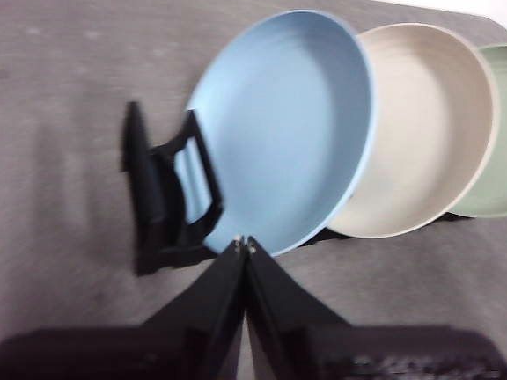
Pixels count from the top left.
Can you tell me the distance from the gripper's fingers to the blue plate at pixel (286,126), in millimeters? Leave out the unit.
210
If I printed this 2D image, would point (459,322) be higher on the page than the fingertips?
no
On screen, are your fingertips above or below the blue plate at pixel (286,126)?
below
